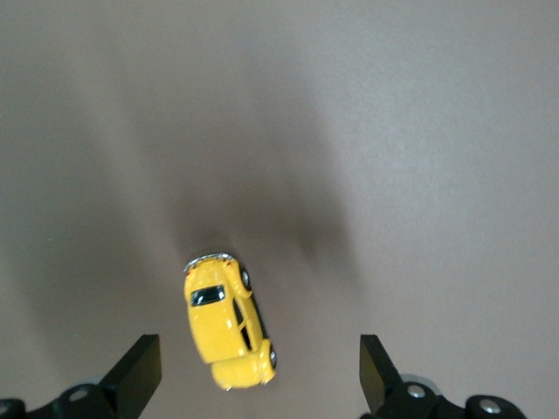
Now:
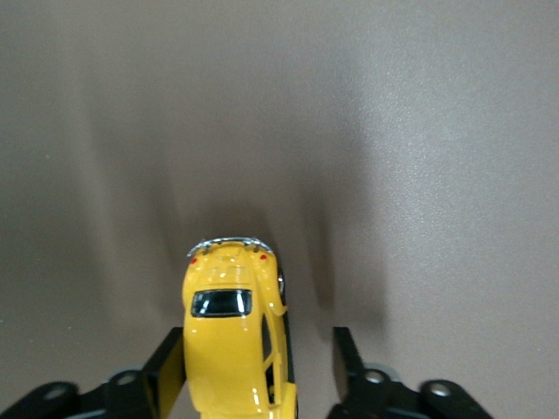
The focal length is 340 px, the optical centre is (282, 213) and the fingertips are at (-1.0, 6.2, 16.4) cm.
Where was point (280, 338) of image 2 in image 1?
[250, 310]
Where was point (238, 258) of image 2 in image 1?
[214, 267]
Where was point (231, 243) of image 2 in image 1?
[209, 259]
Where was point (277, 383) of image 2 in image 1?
[252, 338]
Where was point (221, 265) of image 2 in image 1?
[205, 273]
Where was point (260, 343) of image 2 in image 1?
[234, 316]
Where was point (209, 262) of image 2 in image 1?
[197, 272]
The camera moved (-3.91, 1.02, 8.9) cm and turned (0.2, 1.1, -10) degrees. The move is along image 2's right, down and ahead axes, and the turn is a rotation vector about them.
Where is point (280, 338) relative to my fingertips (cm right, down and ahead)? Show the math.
In image 1: (250, 310)
Lens distortion: small
Without the rotation = (250, 310) rotated by (-0.2, -1.1, 10) degrees = (227, 304)
Parallax in x = 227 - 280 = -53 px
Pixels from centre = 227 - 282 = -55 px
Depth = (focal length · move right - pixels from centre · move ahead) / parallax = (340 · (-3.91) - (-55) · 8.9) / (-53) = (-1329.4 - (-489.5)) / (-53) = -839.9 / (-53) = 15.8 cm
Right of the camera = (x - centre x) · depth / focal length = (280 - 282) · 15.8 / 340 = -0.1 cm
Down from the camera = (y - centre y) · depth / focal length = (338 - 213) · 15.8 / 340 = 5.8 cm
From the fingertips = (right, down, depth) - fingertips = (-0.1, 5.8, 15.8) - (-1.0, 6.2, 16.4) = (0.9, -0.4, -0.6) cm
Between the fingers? yes
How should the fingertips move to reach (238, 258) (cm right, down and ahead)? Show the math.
In image 1: (214, 267)
Lens distortion: small
Without the rotation = (214, 267) rotated by (-0.2, -1.1, 10) degrees = (199, 255)
Parallax in x = 199 - 238 = -39 px
Pixels from centre = 199 - 282 = -83 px
Depth = (focal length · move right - pixels from centre · move ahead) / parallax = (340 · (-3.91) - (-83) · 8.9) / (-39) = (-1329.4 - (-738.7)) / (-39) = -590.7 / (-39) = 15.1 cm
Right of the camera = (x - centre x) · depth / focal length = (238 - 282) · 15.1 / 340 = -2.0 cm
Down from the camera = (y - centre y) · depth / focal length = (258 - 213) · 15.1 / 340 = 2.0 cm
From the fingertips = (right, down, depth) - fingertips = (-2.0, 2.0, 15.1) - (-1.0, 6.2, 16.4) = (-1.0, -4.2, -1.3) cm
Between the fingers? no
